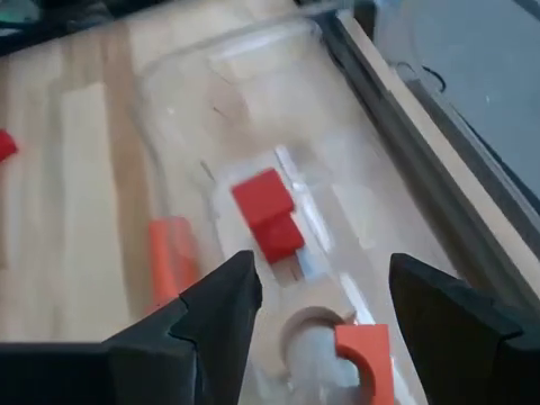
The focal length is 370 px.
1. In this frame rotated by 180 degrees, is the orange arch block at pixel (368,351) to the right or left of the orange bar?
left
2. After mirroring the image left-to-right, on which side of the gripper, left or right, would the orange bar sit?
right
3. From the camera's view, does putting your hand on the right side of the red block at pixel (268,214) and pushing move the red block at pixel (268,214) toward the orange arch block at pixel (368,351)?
no
